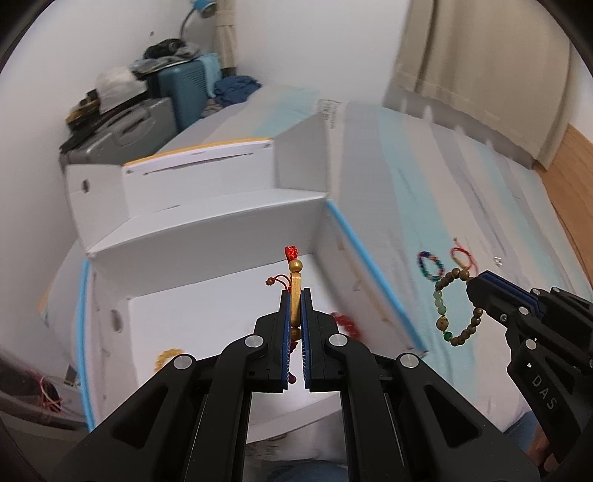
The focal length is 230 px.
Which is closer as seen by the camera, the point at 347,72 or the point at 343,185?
the point at 343,185

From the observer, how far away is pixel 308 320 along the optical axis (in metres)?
0.091

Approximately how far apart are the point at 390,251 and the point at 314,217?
0.183 meters

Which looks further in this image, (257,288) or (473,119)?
(473,119)

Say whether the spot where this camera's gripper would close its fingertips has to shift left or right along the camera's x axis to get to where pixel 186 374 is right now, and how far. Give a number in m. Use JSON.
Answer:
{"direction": "left", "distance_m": 0.035}

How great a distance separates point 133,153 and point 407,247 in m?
0.834

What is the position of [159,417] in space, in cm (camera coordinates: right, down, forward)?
(-3.8, 4.8, 4.0)

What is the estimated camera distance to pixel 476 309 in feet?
0.378

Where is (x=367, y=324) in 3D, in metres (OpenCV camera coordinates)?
(0.093, 0.105, 0.271)

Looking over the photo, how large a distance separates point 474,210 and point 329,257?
1.882ft

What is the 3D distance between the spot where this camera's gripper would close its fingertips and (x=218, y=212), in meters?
0.176

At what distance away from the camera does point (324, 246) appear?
1.119ft

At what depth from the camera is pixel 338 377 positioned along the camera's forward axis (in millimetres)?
65

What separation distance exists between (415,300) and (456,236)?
252 mm

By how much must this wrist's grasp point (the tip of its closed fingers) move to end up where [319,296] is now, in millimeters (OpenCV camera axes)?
(37, 45, 207)

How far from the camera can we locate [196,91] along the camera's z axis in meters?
0.762

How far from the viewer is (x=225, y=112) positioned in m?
0.840

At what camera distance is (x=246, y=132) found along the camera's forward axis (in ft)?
2.294

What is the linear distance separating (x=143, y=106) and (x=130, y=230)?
2.213 ft

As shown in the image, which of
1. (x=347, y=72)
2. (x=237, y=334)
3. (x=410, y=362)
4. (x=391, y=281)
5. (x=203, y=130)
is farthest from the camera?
(x=347, y=72)

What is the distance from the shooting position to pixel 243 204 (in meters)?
0.284

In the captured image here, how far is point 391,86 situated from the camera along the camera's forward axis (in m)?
0.904

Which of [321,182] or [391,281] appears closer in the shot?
[321,182]

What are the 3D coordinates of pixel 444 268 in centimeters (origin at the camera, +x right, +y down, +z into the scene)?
(30.3, 5.0, 38.9)

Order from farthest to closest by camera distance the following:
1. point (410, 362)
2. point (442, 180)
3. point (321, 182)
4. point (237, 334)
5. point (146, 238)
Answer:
point (442, 180)
point (321, 182)
point (237, 334)
point (146, 238)
point (410, 362)

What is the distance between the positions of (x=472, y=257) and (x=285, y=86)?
1.120 meters

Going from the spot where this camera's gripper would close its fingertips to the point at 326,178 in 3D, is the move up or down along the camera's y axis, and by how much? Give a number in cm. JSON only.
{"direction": "up", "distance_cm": 12.3}
